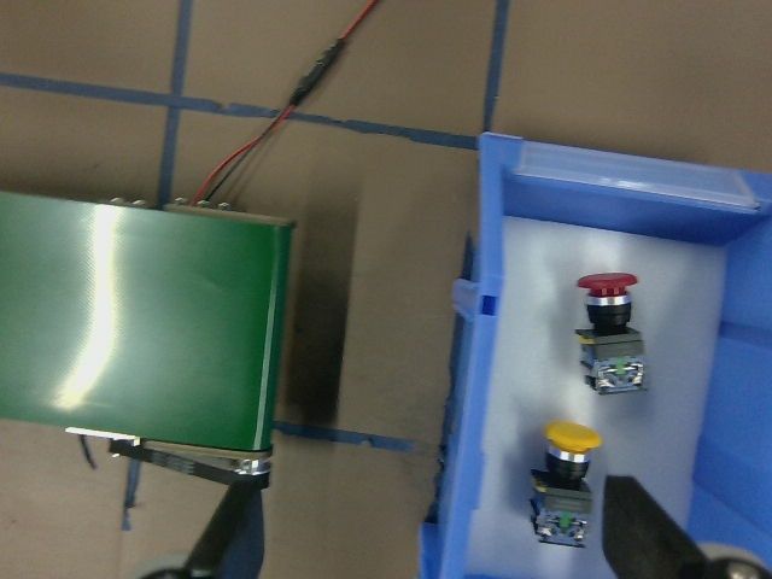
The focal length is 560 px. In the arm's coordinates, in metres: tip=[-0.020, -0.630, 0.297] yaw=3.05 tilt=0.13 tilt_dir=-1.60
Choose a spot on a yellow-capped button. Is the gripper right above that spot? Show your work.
Yellow-capped button: at (574, 439)
Spot straight below the gripper: (408, 366)
Error right in the image ≈ 0.121 m
Error up in the image ≈ -0.053 m
Image right, in the arm's axes = (cos(yaw), sin(yaw)) = (cos(3.05), sin(3.05)) = (-0.996, 0.091)
Image up, in the arm's axes = (-sin(yaw), cos(yaw)) = (-0.091, -0.996)
Move = error right · image right + error up · image up = 0.121 · (-0.996, 0.091) + (-0.053) · (-0.091, -0.996) = (-0.116, 0.064) m
Target = tip + move = (-0.020, -0.630) + (-0.116, 0.064) = (-0.136, -0.566) m
Length of the move = √((-0.116)² + 0.064²) = 0.132 m
Lined up (within 0.02 m)? 0.132 ≥ 0.02, so no
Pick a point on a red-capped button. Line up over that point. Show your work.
Red-capped button: at (601, 284)
Spot straight below the gripper: (408, 366)
Error right in the image ≈ 0.143 m
Error up in the image ≈ 0.062 m
Image right, in the arm's axes = (cos(yaw), sin(yaw)) = (cos(3.05), sin(3.05)) = (-0.996, 0.091)
Image up, in the arm's axes = (-sin(yaw), cos(yaw)) = (-0.091, -0.996)
Move = error right · image right + error up · image up = 0.143 · (-0.996, 0.091) + 0.062 · (-0.091, -0.996) = (-0.148, -0.049) m
Target = tip + move = (-0.020, -0.630) + (-0.148, -0.049) = (-0.168, -0.679) m
Length of the move = √((-0.148)² + (-0.049)²) = 0.156 m
Lined up before the move (within 0.02 m)? 0.156 ≥ 0.02, so no
